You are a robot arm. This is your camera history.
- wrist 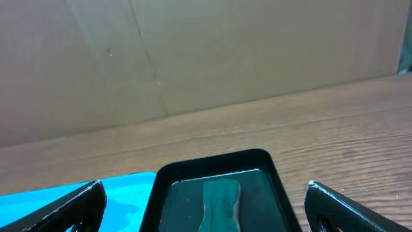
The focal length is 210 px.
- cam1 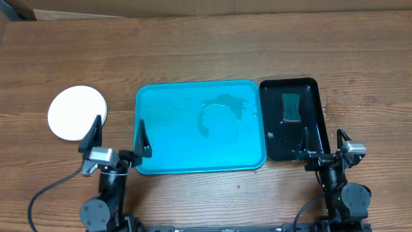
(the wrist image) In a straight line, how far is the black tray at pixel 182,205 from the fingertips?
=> ~25.6 centimetres
